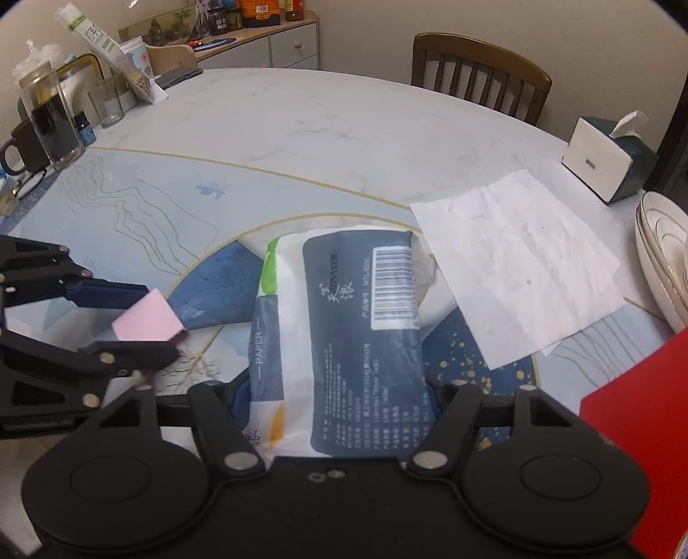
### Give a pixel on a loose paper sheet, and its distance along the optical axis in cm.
x=516, y=267, 20.8 centimetres

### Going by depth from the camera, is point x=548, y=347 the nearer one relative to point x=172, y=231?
yes

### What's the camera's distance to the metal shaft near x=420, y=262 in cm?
No metal shaft in view, so I can't say.

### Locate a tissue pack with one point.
x=340, y=344

